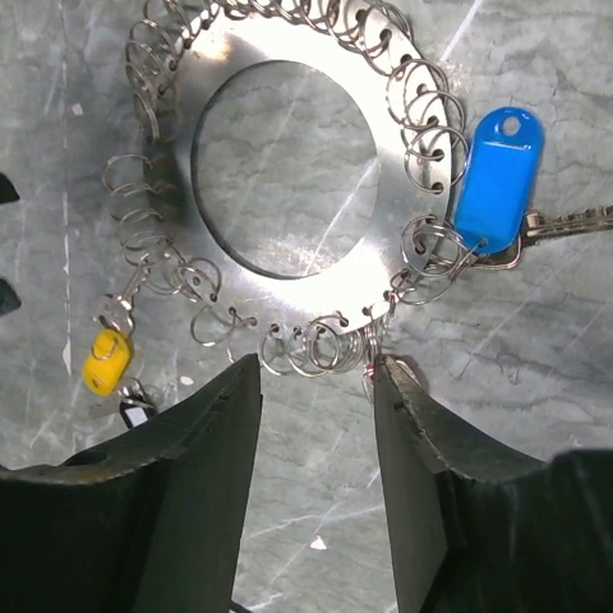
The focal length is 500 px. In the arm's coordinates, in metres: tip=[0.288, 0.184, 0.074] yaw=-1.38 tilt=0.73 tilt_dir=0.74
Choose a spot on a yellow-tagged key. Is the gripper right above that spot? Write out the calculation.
Yellow-tagged key: pixel (111, 350)
Where the gripper would land: (385, 312)
Gap right in the picture ≈ -0.149 m
Gap up in the picture ≈ -0.036 m
Picture right, in the arm's axes = (cos(yaw), sin(yaw)) = (cos(-1.38), sin(-1.38)) = (0.190, -0.982)
Picture up, in the arm's axes = (-sin(yaw), cos(yaw)) = (0.982, 0.190)
Move = gap right × picture right + gap up × picture up = -0.149 × (0.190, -0.982) + (-0.036) × (0.982, 0.190) = (-0.064, 0.139) m
New position = tip + move = (0.288, 0.184) + (-0.064, 0.139) = (0.224, 0.323) m
Length of the move = √((-0.064)² + 0.139²) = 0.153 m
Lined up (within 0.02 m)? 0.153 ≥ 0.02, so no
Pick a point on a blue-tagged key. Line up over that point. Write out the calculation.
Blue-tagged key: pixel (506, 147)
Where the gripper would land: (385, 312)
Gap right in the picture ≈ 0.042 m
Gap up in the picture ≈ 0.063 m
Picture right, in the arm's axes = (cos(yaw), sin(yaw)) = (cos(-1.38), sin(-1.38)) = (0.190, -0.982)
Picture up, in the arm's axes = (-sin(yaw), cos(yaw)) = (0.982, 0.190)
Move = gap right × picture right + gap up × picture up = 0.042 × (0.190, -0.982) + 0.063 × (0.982, 0.190) = (0.070, -0.029) m
New position = tip + move = (0.288, 0.184) + (0.070, -0.029) = (0.358, 0.155) m
Length of the move = √(0.070² + (-0.029)²) = 0.076 m
Lined up to begin with (within 0.02 m)? 0.076 ≥ 0.02, so no
